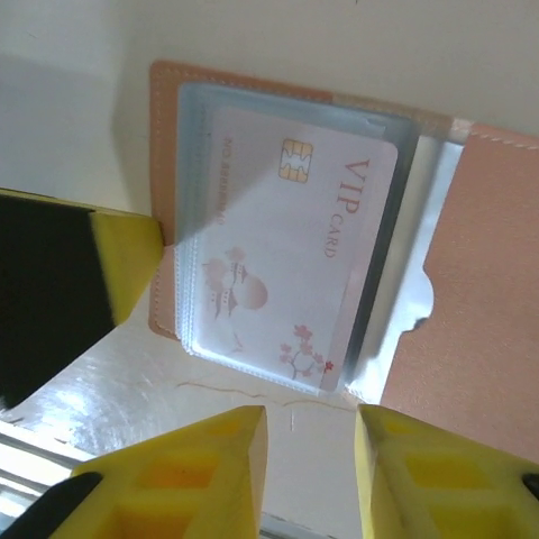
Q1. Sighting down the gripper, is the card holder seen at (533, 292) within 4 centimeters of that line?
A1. No

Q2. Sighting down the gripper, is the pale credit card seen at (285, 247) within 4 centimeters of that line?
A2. Yes

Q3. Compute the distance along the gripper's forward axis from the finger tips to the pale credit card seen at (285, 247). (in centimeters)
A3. 6.1 centimeters

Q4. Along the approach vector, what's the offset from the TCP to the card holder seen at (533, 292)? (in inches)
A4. 2.1 inches

